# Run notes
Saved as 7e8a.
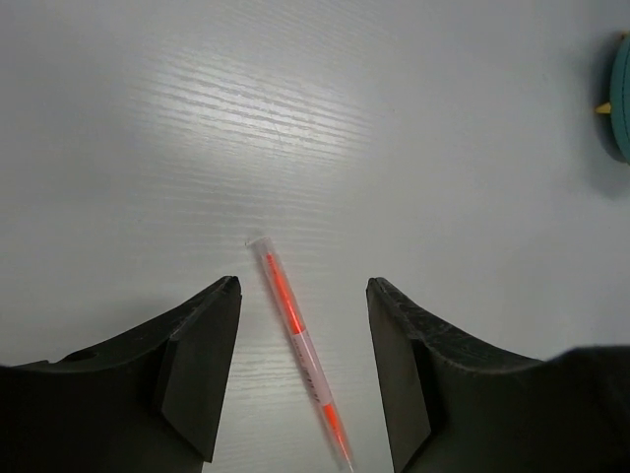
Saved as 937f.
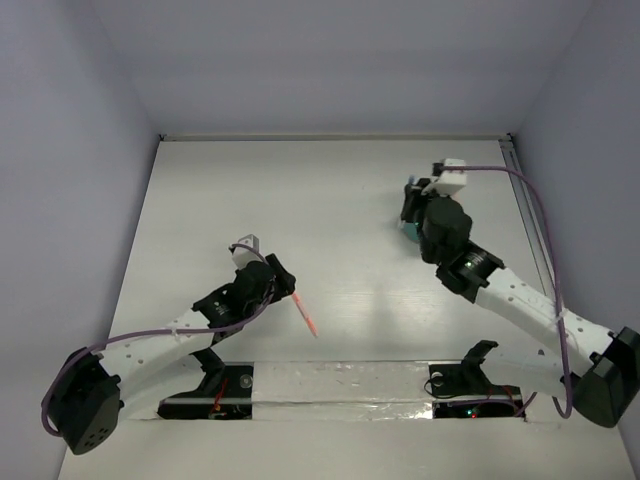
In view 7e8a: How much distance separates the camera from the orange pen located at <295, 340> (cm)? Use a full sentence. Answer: The distance from the camera to the orange pen located at <295, 340> is 21.0 centimeters.
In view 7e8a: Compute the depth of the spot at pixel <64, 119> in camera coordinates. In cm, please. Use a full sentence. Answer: From the look of it, the spot at pixel <64, 119> is 15.3 centimeters from the camera.
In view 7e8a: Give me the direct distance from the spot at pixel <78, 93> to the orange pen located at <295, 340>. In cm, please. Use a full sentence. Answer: The spot at pixel <78, 93> and the orange pen located at <295, 340> are 15.3 centimeters apart.
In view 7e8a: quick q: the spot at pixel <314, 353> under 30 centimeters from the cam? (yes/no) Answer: Yes
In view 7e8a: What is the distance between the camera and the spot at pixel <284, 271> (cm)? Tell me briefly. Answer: The depth of the spot at pixel <284, 271> is 20.7 centimeters.
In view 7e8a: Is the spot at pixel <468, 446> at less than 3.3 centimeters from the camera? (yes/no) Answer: No
